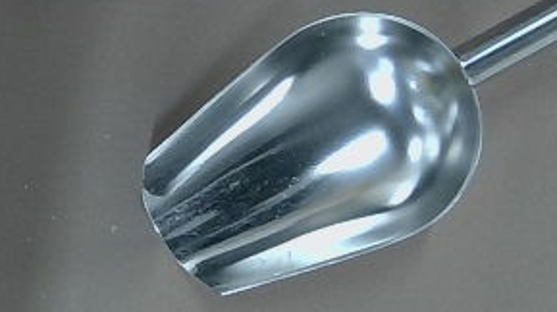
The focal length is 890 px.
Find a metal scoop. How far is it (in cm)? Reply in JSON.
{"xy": [342, 145], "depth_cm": 37.6}
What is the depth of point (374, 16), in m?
0.368
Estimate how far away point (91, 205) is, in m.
0.409
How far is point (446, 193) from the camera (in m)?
0.375
